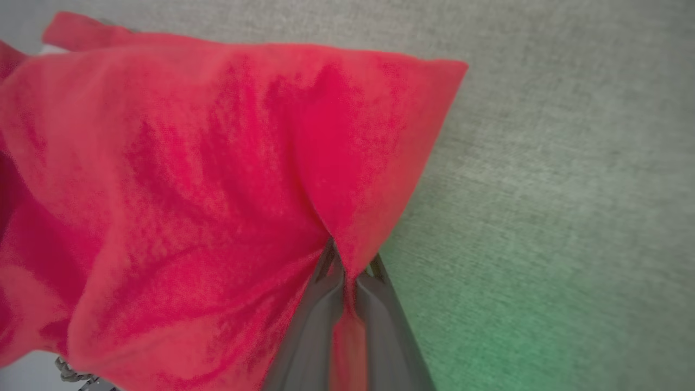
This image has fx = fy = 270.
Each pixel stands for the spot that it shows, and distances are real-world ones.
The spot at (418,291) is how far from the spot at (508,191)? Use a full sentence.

The distance of the spot at (508,191) from the spot at (418,291) is about 4.6 centimetres.

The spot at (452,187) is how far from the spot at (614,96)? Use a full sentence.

The distance of the spot at (614,96) from the spot at (452,187) is about 5.8 centimetres.

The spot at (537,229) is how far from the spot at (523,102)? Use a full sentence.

The distance of the spot at (523,102) from the spot at (537,229) is about 4.2 centimetres.

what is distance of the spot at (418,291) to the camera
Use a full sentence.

The spot at (418,291) sits 9.5 centimetres from the camera.

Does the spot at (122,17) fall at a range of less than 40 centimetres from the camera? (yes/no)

Yes.

